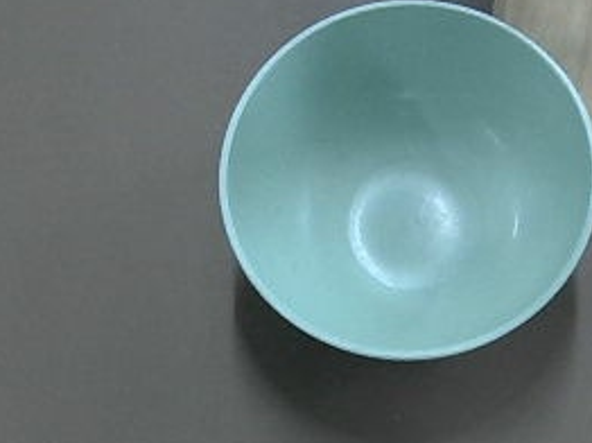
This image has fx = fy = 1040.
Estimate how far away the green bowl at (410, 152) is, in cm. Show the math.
Physical size: about 13.2 cm
Edges: (410, 1), (410, 358)
Apparent size = 358 - 1 = 357 px
Depth = focal length * physical size / apparent size = 1040 * 13.2 / 357 = 38.5 cm
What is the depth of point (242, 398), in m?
0.41
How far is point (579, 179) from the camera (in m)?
0.37
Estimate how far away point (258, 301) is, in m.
0.42
